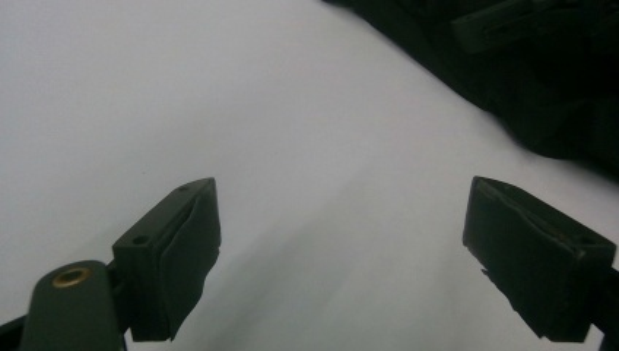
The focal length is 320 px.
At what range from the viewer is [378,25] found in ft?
0.796

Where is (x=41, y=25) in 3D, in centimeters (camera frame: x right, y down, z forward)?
(-16.3, -9.1, 19.2)

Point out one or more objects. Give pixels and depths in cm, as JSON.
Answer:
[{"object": "dark cloth", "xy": [540, 81], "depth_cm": 18.5}]

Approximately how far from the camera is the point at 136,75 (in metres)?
0.180

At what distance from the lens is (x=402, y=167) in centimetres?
17.1

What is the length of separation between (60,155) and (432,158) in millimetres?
187

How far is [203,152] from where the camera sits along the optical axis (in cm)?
15.7

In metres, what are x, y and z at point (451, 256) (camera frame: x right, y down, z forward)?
(0.065, 0.037, 0.145)

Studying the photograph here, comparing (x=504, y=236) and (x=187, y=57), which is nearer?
(x=504, y=236)

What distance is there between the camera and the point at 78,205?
5.23 inches

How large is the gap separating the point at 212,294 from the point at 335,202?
67mm

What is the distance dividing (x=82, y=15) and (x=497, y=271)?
0.264 m

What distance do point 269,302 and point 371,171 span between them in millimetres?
82

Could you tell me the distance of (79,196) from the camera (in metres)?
0.135

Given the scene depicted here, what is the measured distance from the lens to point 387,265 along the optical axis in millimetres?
138

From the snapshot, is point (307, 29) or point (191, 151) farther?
point (307, 29)

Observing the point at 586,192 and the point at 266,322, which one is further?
the point at 586,192

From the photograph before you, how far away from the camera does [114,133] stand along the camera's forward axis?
156 mm
